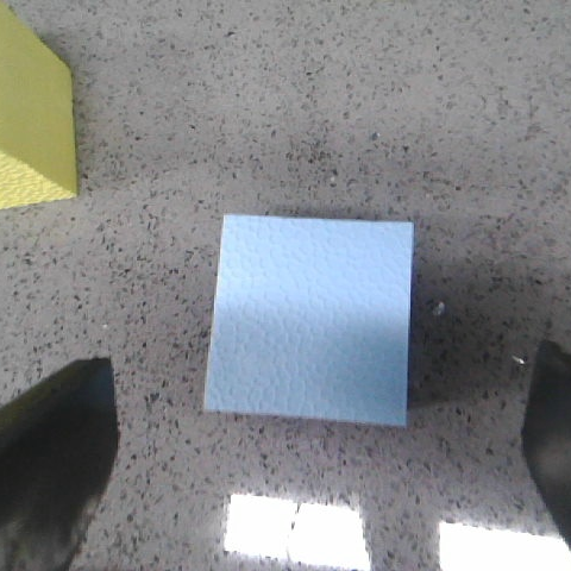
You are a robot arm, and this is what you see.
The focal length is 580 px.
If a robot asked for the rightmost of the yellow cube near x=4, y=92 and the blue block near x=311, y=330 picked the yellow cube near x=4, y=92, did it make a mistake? Yes
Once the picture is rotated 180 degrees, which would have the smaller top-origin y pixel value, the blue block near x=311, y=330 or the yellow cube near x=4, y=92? The blue block
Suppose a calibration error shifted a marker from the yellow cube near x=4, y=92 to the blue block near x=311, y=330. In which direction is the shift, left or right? Right
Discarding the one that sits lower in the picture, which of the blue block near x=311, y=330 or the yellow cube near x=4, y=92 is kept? The yellow cube
